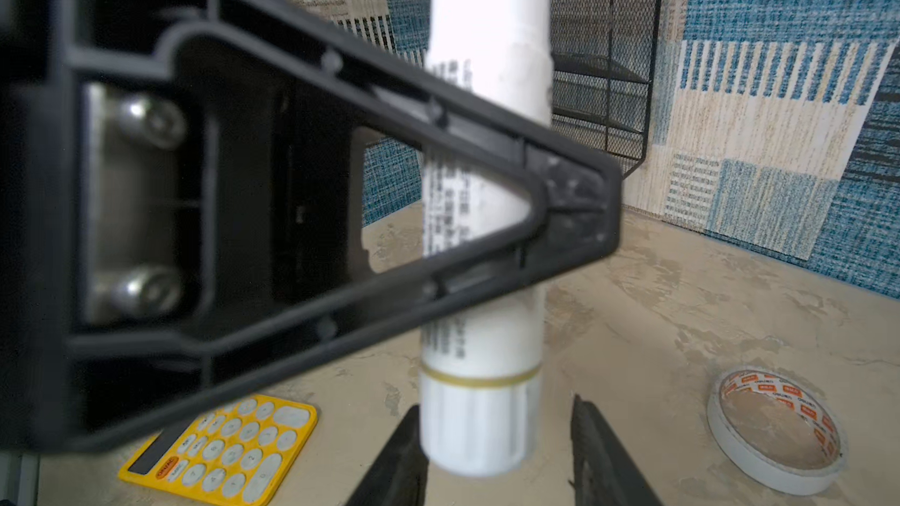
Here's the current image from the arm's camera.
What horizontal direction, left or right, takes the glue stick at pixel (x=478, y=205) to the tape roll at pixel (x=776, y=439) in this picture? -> right
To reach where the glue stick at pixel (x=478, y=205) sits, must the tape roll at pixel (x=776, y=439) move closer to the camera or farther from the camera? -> closer
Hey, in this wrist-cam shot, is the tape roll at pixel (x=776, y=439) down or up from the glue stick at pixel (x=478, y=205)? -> down
